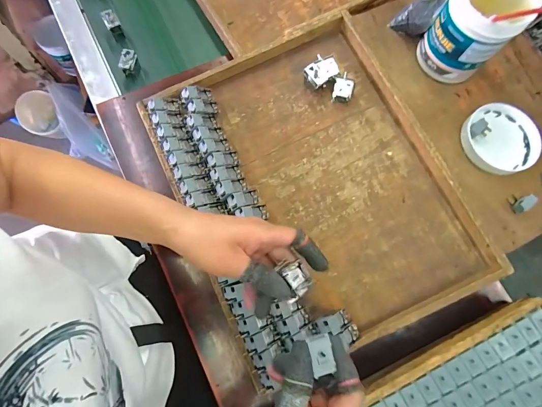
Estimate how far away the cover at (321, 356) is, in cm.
26.9
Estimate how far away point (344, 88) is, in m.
0.508
